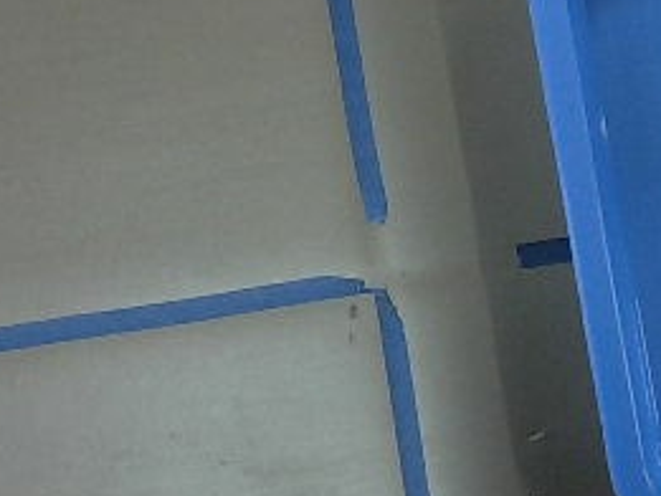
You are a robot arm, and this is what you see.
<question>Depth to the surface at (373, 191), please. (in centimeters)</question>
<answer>48.9</answer>
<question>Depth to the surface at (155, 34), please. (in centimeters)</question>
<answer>49.7</answer>
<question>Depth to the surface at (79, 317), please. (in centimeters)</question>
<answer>50.9</answer>
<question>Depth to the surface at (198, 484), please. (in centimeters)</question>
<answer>50.7</answer>
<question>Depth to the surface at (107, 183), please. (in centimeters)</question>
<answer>50.4</answer>
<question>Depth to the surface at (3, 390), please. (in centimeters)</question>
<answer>51.5</answer>
